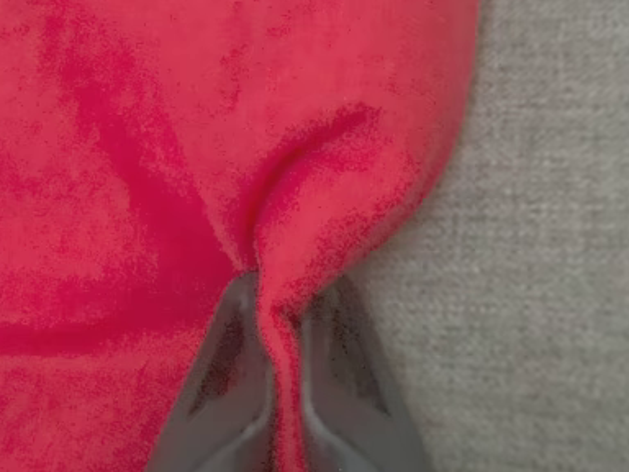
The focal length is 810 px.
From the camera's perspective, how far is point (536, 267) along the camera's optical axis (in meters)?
0.102

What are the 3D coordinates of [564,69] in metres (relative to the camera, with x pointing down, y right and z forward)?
(-0.024, 0.035, 0.115)

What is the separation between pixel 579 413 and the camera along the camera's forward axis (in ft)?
0.302

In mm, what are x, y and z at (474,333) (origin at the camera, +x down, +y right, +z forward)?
(12, 20, 100)

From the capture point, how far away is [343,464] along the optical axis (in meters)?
0.071

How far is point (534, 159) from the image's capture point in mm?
109

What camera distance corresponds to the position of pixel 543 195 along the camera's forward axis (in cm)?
10.6

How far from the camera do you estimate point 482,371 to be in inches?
3.84

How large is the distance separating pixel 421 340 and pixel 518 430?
0.64 inches

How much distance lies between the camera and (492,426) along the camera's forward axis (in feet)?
0.309

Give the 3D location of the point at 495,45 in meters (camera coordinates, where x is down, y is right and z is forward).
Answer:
(-0.028, 0.027, 0.120)

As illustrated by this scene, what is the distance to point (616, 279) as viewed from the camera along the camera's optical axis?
98mm

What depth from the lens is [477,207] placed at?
108 millimetres

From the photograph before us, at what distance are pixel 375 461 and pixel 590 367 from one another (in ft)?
0.116
